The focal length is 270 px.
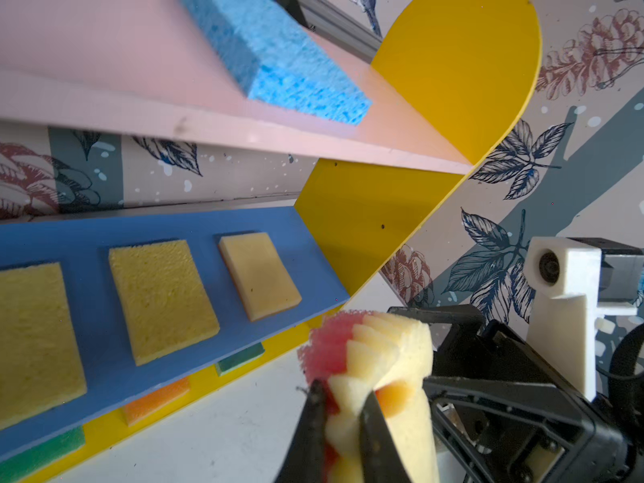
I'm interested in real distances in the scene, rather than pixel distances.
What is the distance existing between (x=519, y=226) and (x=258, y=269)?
0.562 m

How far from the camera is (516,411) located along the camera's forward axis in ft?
0.433

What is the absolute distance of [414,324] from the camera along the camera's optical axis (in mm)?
114

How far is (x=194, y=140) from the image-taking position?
3.91 inches

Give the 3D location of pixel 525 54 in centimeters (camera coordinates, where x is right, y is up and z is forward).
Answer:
(19.7, 16.9, 24.6)

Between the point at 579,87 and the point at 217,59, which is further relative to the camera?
the point at 579,87

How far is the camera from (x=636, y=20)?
0.401m

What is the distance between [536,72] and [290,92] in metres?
0.264

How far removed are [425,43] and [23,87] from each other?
36.7cm

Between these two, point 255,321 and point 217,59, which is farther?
point 255,321

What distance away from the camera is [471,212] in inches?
25.10

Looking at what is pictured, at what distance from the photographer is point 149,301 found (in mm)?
292

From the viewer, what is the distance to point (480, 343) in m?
0.214

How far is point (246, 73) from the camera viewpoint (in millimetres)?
112

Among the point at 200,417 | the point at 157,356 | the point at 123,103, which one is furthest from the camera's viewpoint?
the point at 200,417

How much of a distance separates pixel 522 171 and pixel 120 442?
78.1cm

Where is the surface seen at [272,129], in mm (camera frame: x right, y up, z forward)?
(-20, 44, 114)
